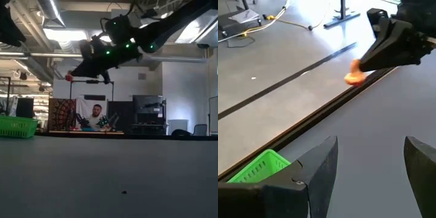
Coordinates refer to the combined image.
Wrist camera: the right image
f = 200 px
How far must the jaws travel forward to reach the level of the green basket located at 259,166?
17.4 cm
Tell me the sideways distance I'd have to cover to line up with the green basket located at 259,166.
left by 16.8 cm
